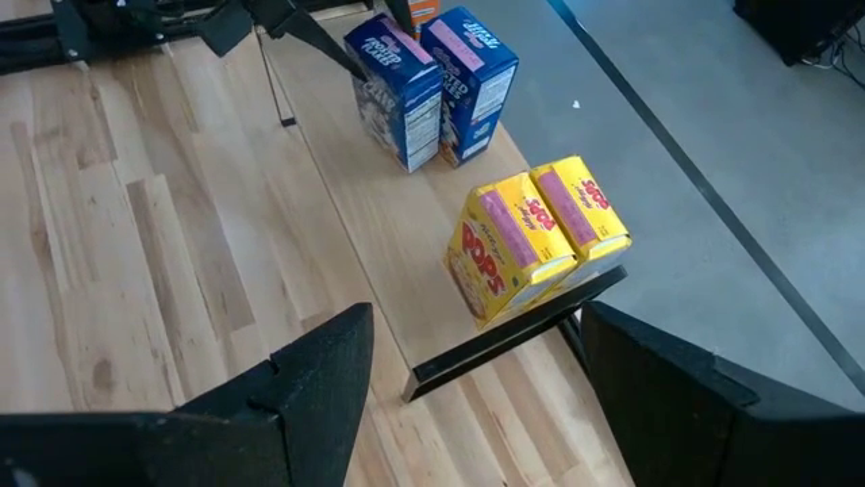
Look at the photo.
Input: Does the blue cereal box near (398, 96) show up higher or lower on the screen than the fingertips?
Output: higher
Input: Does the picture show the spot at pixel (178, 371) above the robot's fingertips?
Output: no
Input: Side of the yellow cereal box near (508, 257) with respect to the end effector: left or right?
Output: right
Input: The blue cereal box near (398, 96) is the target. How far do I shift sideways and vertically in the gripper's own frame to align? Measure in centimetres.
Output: 4.3 to the left, then 4.4 up
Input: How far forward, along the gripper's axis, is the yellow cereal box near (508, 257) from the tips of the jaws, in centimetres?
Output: 16.4
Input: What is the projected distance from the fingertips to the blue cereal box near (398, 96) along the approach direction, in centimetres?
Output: 24.3
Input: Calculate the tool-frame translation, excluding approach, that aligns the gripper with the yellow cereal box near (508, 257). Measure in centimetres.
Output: 3.2 to the right, then 5.1 down
